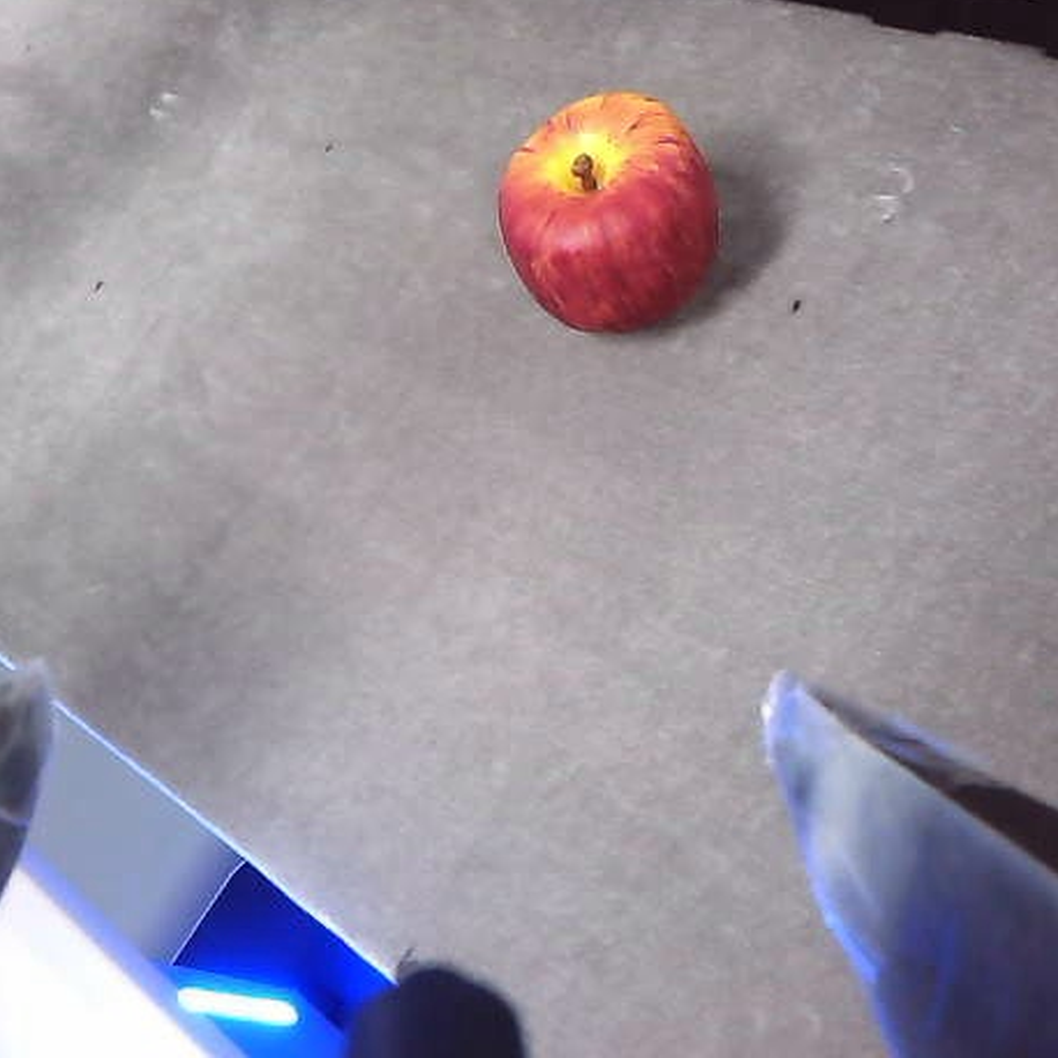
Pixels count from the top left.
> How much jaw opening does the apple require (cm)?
6.5
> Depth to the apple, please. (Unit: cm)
31.9
